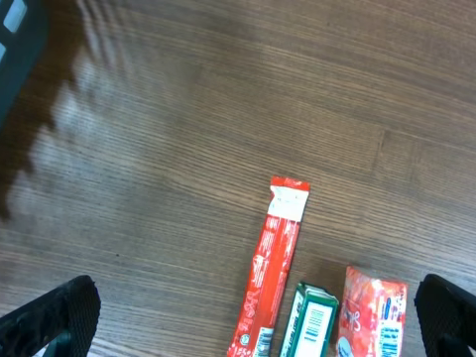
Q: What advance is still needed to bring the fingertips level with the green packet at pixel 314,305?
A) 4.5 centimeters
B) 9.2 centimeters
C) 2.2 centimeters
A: B
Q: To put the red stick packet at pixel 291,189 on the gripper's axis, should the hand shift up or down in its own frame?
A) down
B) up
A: A
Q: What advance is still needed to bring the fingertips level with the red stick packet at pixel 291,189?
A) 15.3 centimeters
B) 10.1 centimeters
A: A
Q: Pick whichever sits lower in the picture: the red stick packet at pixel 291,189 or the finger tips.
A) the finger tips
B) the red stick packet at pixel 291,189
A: A
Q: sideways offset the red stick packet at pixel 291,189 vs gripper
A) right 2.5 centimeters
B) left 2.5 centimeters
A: A
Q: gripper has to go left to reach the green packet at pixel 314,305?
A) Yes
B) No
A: B
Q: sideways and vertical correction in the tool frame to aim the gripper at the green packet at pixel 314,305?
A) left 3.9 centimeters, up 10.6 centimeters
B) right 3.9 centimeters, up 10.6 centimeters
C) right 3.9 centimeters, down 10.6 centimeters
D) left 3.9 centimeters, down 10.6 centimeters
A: C
